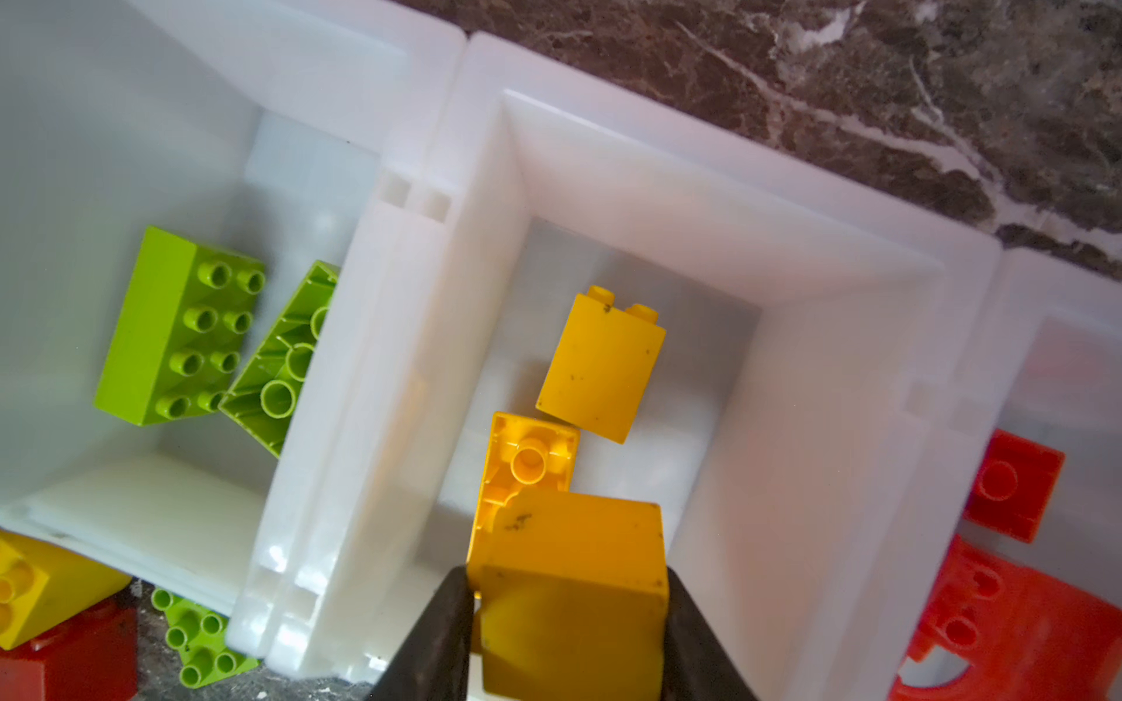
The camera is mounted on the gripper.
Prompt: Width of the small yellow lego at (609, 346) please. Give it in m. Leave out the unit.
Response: 0.031

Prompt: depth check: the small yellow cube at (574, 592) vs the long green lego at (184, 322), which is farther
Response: long green lego

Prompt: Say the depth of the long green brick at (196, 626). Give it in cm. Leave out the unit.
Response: 16.5

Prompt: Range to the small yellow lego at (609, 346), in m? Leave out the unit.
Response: 0.128

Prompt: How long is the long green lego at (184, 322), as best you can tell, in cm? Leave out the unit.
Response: 6.2

